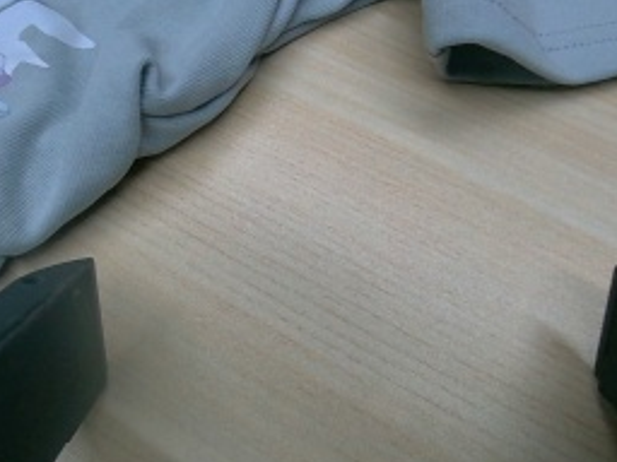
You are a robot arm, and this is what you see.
Question: Find the depth of the surface at (39, 427). Report lengths in cm. Answer in JSON.
Answer: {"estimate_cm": 6.7}

Question: Along the viewing direction, how far away is the surface at (557, 90)? Report lengths in cm. Answer in JSON.
Answer: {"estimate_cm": 13.3}

Question: Could you figure out which of the surface at (396, 10) and the surface at (172, 123) is farther away? Answer in JSON.
Answer: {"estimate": "surface at (396, 10)"}

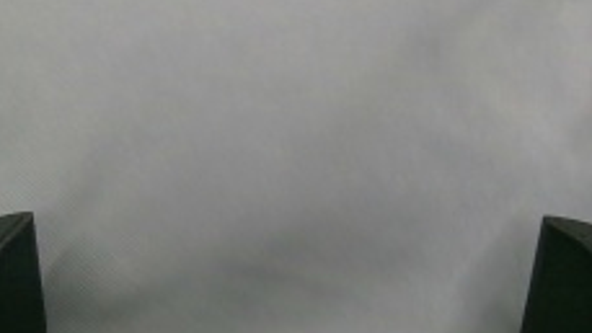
Question: Find the depth of the surface at (257, 220). Report lengths in cm. Answer in JSON.
Answer: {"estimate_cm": 12.0}

Question: Along the viewing direction, how far away is the surface at (564, 163)? Report lengths in cm. Answer in JSON.
Answer: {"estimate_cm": 14.2}

